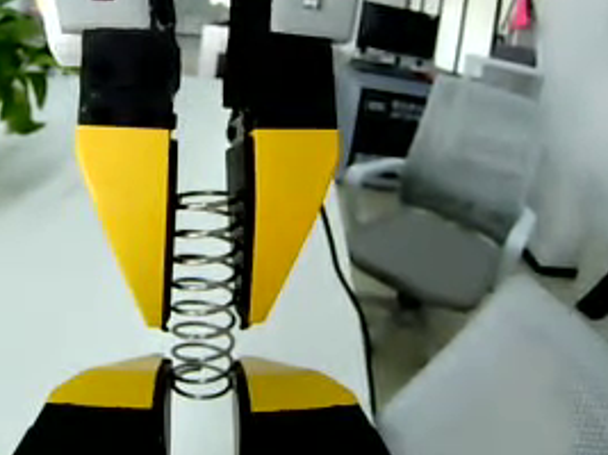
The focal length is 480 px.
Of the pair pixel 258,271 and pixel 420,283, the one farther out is pixel 420,283.
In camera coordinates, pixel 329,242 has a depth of 0.65 m.
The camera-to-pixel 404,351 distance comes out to 1.50 m.
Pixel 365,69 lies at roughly 2.87 m from the camera.
